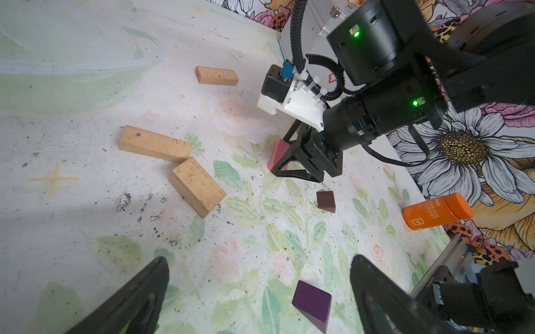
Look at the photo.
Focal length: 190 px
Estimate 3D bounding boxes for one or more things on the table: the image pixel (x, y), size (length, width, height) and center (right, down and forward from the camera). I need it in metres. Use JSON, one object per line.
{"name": "wooden block", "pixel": [199, 189], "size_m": [0.059, 0.031, 0.030], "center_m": [-0.085, 0.026, 0.221]}
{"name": "purple block", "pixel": [314, 303], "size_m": [0.041, 0.030, 0.030], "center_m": [0.056, 0.156, 0.237]}

